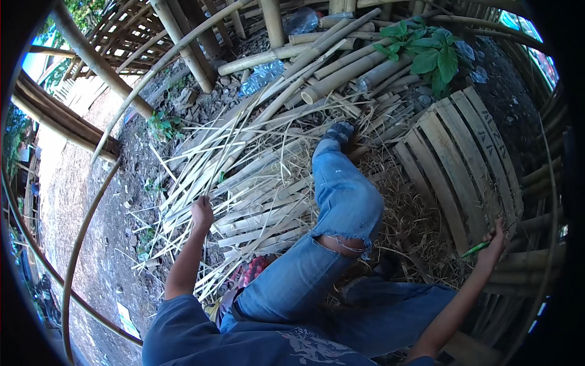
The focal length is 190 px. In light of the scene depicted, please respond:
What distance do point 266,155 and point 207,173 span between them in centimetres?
32.8

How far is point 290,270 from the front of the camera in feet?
1.08

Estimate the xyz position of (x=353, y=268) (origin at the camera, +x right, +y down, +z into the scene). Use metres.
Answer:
(0.248, 0.357, 0.623)

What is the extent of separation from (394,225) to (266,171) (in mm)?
578

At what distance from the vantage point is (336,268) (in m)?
0.30

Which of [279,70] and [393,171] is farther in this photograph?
[279,70]

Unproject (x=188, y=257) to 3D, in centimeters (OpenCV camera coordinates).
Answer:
(-25.4, 20.9, 39.2)

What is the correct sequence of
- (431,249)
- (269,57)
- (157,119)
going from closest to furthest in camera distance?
(431,249) < (157,119) < (269,57)

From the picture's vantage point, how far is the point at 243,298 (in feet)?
1.18

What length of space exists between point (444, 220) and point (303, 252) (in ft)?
2.10

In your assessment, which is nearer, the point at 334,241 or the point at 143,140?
the point at 334,241

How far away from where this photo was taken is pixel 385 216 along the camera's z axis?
2.026 ft

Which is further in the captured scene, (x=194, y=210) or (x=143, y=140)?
(x=143, y=140)

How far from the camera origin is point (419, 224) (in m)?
0.59

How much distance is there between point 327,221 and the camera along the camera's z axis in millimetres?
335

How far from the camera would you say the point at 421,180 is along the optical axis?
64.0 centimetres

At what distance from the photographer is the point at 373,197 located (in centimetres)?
30.6

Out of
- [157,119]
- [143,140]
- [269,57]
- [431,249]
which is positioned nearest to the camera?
[431,249]

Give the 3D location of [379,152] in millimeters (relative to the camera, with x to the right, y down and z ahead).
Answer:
(406, -102, 768)

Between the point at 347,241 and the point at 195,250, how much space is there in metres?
0.39

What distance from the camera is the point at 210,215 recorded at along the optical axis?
0.57 meters

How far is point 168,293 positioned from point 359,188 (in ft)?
1.58

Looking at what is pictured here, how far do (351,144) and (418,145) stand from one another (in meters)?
0.29
